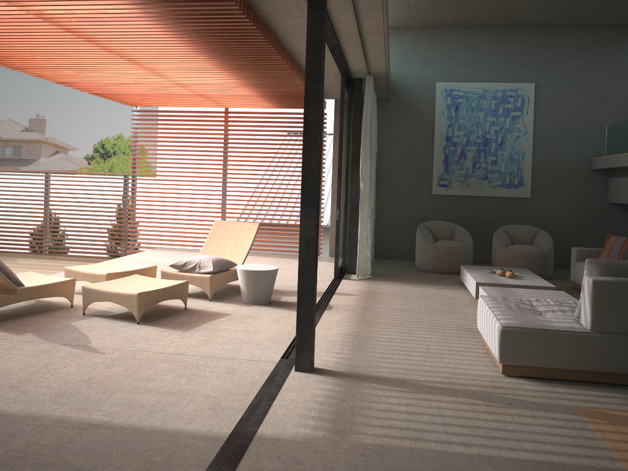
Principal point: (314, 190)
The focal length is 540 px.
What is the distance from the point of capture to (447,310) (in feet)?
19.6

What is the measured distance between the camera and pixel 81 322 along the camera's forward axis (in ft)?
16.3

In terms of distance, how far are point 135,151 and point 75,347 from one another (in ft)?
23.5

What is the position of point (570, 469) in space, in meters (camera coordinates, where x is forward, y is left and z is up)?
(2.60, -1.23, -1.34)

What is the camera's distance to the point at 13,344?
14.0 feet

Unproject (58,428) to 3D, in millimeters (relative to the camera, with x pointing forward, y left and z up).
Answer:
(2880, 1357, -1266)

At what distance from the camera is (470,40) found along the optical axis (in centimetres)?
985

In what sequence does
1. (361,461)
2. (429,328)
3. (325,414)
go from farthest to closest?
(429,328), (325,414), (361,461)

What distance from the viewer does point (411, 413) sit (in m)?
3.18

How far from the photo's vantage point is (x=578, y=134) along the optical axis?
959 centimetres

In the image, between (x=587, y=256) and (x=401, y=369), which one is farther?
(x=587, y=256)

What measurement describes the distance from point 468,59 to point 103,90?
6377 millimetres

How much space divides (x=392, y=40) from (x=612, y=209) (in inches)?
194

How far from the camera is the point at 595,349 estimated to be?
3.74 metres

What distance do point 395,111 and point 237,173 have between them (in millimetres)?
3264

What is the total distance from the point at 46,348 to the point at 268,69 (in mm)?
4149

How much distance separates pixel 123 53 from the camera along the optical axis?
6255mm

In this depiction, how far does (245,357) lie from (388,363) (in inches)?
42.9

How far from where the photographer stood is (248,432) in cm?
287

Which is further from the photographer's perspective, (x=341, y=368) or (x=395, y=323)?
(x=395, y=323)

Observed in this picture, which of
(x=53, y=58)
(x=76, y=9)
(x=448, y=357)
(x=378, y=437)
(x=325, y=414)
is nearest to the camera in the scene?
(x=378, y=437)

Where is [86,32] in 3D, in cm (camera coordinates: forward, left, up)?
(548, 230, 159)

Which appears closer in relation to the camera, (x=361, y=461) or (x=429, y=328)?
(x=361, y=461)
